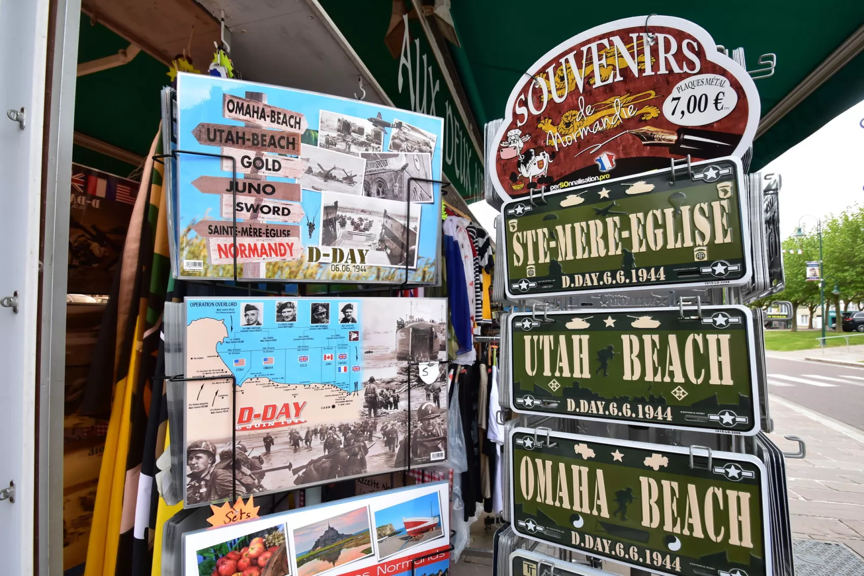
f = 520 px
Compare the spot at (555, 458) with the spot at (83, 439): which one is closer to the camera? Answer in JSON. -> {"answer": "spot at (555, 458)"}
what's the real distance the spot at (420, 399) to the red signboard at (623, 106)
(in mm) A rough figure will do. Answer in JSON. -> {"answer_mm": 458}
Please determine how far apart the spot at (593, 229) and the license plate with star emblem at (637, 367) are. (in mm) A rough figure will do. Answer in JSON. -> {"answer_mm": 171}
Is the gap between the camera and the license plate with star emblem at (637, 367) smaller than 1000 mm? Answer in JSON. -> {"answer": true}
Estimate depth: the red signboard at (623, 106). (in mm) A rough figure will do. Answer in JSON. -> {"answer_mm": 657}
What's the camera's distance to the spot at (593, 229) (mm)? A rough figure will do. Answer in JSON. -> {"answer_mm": 634}
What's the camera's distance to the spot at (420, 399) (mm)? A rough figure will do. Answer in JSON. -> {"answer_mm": 700}
